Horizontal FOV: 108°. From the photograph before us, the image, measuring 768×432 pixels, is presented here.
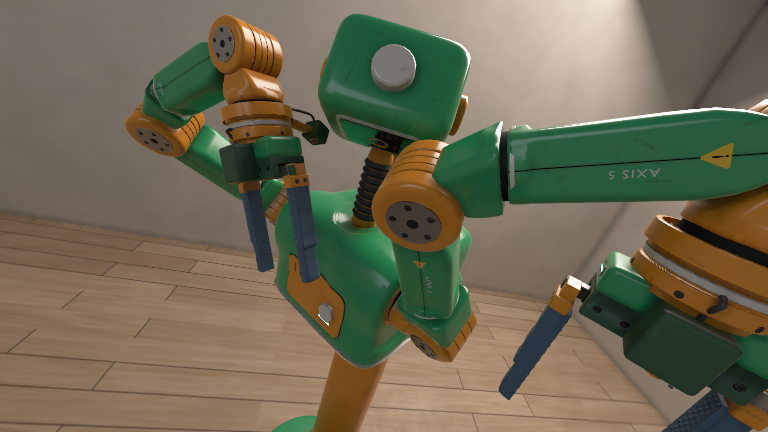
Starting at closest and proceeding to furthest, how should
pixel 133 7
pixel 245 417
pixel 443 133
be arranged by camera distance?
1. pixel 443 133
2. pixel 245 417
3. pixel 133 7

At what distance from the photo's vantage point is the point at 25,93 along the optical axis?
58.81 inches

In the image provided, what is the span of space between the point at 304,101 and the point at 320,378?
1.48 m

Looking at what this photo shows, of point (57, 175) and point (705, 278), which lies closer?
point (705, 278)

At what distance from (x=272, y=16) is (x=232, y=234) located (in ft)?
4.43

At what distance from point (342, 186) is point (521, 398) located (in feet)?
5.33

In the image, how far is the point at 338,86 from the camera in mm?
283

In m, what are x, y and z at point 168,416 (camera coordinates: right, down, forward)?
(-0.822, 0.764, 1.084)

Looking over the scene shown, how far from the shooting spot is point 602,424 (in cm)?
156.4

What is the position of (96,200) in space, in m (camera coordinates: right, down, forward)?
(-1.801, -0.097, 1.780)

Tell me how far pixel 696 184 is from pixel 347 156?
175.0 cm

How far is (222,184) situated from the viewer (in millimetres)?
470

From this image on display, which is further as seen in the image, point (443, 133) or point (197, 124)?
point (197, 124)

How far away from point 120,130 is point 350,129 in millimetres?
1983

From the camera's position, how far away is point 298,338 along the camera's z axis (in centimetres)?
153.2

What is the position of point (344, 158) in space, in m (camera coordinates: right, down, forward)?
(-0.252, -0.366, 1.810)

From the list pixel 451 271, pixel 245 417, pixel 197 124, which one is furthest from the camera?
pixel 245 417

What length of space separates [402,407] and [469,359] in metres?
0.56

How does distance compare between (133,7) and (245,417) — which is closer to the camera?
(245,417)

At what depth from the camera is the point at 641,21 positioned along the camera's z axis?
1619mm

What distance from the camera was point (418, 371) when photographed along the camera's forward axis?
1.55m

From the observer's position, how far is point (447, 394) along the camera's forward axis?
4.838 ft

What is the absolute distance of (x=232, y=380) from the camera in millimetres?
1257
